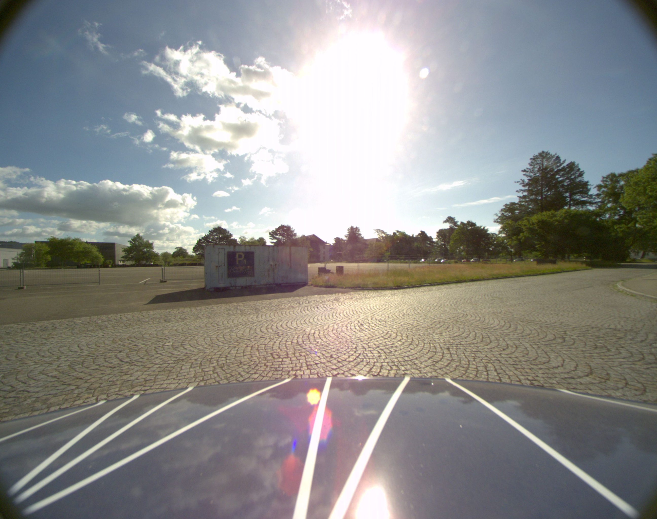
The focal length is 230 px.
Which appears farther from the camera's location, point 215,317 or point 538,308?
point 538,308

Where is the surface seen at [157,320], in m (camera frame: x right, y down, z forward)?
(-5.41, 1.82, 7.23)

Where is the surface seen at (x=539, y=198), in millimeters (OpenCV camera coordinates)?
(54773, -16534, 60419)

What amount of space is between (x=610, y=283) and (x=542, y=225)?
3767cm

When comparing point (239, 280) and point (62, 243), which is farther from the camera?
point (62, 243)

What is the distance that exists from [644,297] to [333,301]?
13.3 metres

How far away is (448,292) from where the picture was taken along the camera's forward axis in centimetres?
1282

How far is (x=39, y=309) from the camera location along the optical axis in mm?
8753

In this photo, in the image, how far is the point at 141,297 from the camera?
11.5m

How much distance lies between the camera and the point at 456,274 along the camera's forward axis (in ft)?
70.4

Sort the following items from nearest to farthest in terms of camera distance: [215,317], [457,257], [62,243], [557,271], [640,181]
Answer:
[215,317] < [557,271] < [640,181] < [457,257] < [62,243]

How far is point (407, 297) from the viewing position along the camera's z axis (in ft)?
36.5

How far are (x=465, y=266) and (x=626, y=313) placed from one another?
56.8 feet

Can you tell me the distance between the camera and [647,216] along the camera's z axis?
110 ft

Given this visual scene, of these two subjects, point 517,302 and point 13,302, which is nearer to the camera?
point 517,302

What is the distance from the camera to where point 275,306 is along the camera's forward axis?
9.14 metres

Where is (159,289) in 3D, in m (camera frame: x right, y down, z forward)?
(-10.70, 1.70, 14.47)

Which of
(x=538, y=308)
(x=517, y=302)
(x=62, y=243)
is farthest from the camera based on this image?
(x=62, y=243)

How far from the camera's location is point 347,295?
12.1m

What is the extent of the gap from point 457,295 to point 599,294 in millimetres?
6887

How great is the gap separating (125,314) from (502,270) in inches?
1138

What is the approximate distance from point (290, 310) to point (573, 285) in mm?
18074

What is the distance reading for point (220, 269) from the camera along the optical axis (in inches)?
502
